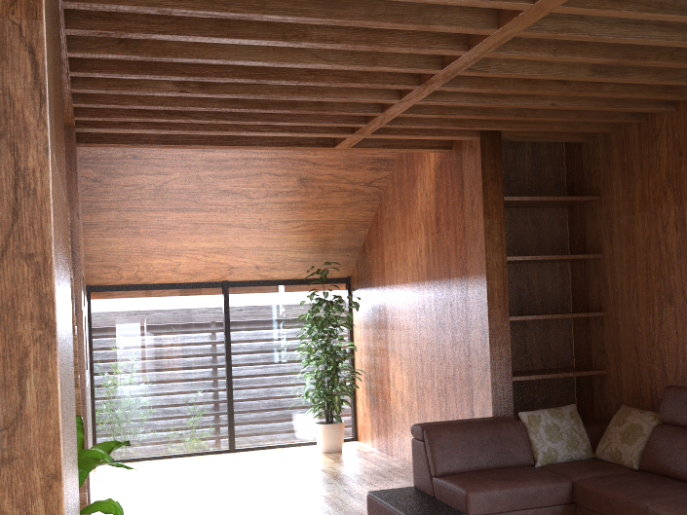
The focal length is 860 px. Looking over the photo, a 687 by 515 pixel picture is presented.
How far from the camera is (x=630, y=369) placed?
5.29 metres

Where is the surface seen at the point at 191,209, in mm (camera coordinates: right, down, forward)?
(-1208, -377, 6964)

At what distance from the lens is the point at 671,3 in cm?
321

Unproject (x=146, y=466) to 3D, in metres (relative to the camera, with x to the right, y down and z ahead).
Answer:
(-1.66, 1.77, 7.28)

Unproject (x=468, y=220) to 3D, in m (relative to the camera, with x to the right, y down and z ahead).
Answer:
(0.81, -0.24, 5.58)

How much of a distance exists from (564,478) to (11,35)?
3810mm

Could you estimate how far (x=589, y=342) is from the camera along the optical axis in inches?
226

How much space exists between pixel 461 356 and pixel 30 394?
178 inches

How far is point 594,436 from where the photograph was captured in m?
5.15

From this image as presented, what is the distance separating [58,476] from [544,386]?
15.8 ft

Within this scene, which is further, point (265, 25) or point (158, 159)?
point (158, 159)

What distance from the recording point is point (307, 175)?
22.5 ft

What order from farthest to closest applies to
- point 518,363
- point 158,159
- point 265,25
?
point 158,159 > point 518,363 > point 265,25

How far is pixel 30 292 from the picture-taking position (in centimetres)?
144

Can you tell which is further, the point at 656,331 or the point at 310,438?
the point at 310,438

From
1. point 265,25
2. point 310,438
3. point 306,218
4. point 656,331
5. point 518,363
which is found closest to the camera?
point 265,25

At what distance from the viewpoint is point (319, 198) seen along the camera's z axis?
281 inches

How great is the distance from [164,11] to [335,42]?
72cm

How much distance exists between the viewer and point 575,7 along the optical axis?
310 centimetres

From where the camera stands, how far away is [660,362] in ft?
16.4

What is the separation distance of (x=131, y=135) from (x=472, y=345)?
249 cm

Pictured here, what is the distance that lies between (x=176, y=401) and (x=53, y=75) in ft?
20.6

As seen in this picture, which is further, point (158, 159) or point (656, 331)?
point (158, 159)
